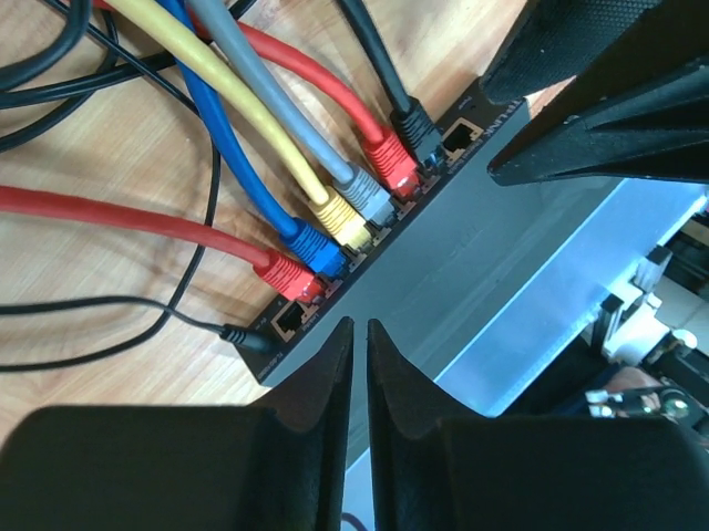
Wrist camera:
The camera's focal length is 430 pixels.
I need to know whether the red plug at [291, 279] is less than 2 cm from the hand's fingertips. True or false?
false
